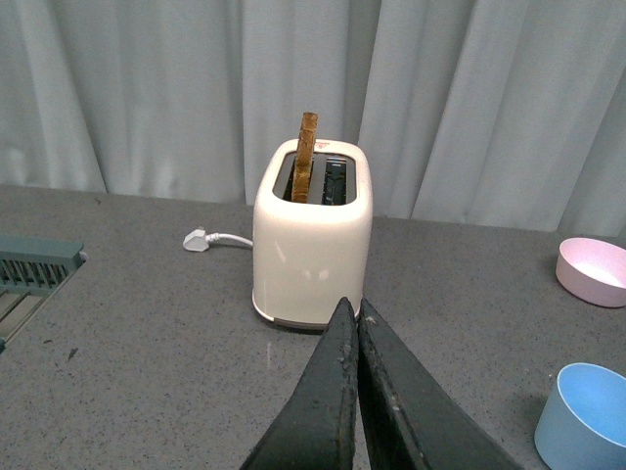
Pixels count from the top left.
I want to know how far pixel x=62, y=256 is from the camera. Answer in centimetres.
57.0 cm

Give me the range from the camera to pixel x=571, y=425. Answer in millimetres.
315 mm

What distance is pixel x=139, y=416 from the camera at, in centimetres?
37.1 cm

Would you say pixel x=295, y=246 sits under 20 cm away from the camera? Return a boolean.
false

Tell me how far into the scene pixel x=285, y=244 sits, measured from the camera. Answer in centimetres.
40.3 cm

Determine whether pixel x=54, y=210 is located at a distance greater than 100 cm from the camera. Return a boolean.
false

